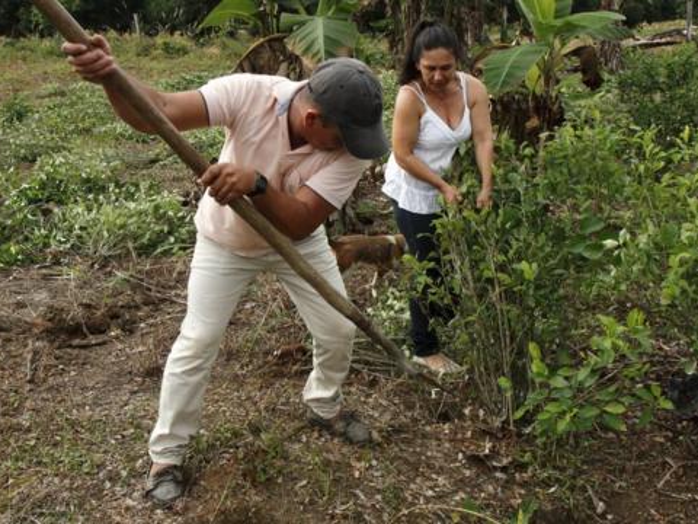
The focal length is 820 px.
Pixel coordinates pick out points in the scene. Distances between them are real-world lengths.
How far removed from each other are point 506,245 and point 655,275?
0.64 meters

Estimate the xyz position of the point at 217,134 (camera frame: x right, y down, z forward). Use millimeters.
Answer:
(-1346, -1304, 8499)

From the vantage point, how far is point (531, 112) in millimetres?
4258

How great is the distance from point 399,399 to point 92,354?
5.19ft

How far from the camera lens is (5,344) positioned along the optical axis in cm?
421

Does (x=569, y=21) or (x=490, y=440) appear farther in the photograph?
(x=569, y=21)

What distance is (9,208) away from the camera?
19.1 ft

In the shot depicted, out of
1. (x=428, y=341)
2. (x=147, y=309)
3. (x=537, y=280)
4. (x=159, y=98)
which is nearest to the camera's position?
(x=159, y=98)

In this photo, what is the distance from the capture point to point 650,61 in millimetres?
6863

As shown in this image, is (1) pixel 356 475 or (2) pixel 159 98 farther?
(1) pixel 356 475

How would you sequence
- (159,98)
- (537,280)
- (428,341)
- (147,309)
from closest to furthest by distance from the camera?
(159,98) < (537,280) < (428,341) < (147,309)

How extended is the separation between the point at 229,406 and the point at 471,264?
1.22m

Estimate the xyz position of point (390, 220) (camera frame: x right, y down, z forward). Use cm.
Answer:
(30, -29, 585)

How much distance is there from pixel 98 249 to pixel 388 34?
254cm

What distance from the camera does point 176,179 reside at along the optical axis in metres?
7.06

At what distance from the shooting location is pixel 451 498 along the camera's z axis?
9.95 feet

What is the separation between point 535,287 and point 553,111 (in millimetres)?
1578

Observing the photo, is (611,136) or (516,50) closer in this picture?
(611,136)

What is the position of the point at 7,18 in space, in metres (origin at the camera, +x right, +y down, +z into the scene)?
(-12.29, -8.79, 30.23)

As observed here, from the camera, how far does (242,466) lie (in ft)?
9.91

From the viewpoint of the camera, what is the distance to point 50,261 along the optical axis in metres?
5.24

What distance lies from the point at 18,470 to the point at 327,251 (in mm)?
1445

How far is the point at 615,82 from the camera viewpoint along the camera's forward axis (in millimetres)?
6763
